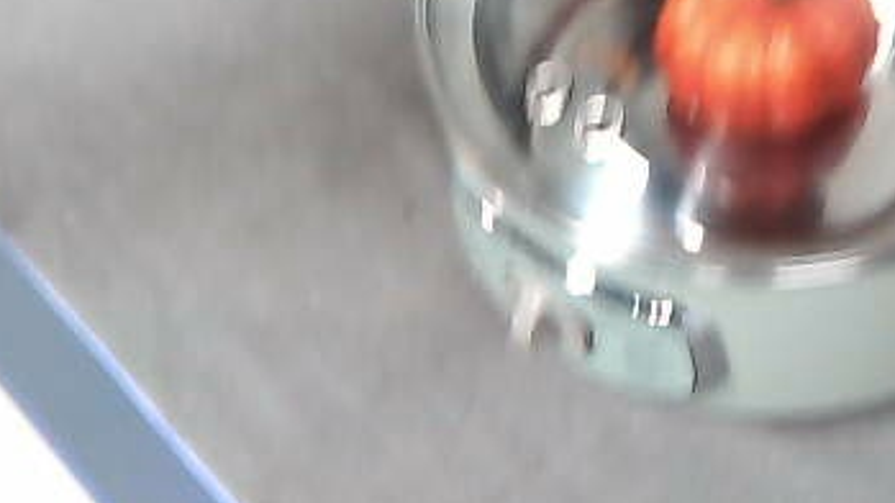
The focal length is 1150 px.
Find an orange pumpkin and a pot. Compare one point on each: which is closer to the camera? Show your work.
Orange pumpkin: pixel (762, 60), depth ≈ 41.5 cm
Pot: pixel (819, 275), depth ≈ 34.1 cm
Comparison: 34.1 < 41.5
Answer: pot
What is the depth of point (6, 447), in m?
0.551
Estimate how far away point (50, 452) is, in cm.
54.5
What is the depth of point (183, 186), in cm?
57.9
